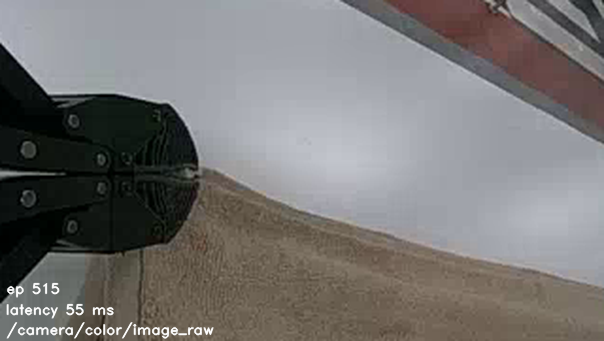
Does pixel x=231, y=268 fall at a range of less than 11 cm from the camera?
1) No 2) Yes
1
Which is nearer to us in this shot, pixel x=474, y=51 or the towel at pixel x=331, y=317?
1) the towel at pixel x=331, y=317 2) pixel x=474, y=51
1
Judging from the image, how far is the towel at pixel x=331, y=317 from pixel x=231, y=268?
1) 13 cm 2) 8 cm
2
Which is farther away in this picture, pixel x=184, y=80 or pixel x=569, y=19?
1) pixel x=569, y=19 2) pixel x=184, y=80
1
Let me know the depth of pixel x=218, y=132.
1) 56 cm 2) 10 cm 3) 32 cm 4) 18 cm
3
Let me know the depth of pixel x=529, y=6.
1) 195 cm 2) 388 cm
2
